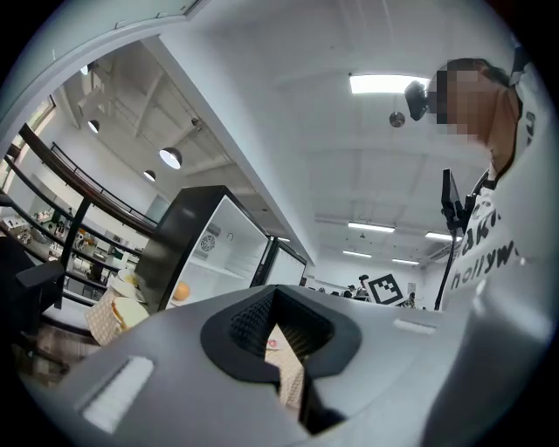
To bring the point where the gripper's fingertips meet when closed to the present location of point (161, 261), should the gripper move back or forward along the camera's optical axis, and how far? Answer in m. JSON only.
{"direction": "forward", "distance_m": 0.221}

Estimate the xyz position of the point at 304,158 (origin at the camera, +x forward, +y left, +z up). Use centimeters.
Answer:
(294.8, -62.2, 153.4)

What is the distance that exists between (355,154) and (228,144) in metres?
2.493

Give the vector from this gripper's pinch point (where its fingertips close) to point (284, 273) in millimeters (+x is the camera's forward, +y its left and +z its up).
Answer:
(629, -26, -248)

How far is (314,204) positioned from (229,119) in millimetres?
3637

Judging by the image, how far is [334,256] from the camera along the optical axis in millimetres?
6315

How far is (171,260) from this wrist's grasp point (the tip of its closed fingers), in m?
0.384

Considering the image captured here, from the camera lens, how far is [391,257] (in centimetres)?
510.4

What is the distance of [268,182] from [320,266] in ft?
18.308

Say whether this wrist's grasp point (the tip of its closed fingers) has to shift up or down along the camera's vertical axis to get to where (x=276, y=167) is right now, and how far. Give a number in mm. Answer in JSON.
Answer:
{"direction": "up", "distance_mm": 971}

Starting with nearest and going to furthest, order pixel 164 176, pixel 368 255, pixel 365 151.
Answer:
pixel 365 151, pixel 164 176, pixel 368 255

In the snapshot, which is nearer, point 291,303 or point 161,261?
point 291,303

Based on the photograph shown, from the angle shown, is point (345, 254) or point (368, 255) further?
point (345, 254)

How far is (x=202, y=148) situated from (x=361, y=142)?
4.085 m

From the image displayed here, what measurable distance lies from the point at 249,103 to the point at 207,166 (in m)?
3.349

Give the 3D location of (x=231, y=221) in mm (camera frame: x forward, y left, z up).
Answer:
(581, 212, 4)

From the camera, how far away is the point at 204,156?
3.557 meters

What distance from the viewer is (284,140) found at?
2.163 m

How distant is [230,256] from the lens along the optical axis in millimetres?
716

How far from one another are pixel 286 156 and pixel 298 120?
0.781 metres

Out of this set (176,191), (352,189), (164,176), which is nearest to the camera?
(352,189)

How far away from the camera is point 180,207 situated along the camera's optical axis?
1.488ft

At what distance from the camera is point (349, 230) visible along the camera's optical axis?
4646 mm

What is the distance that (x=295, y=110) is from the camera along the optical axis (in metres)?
1.985

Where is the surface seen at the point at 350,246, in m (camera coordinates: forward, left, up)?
(5.705, -3.403, -1.154)

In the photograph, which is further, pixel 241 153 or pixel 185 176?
pixel 185 176

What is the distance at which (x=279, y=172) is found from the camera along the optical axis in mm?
2187
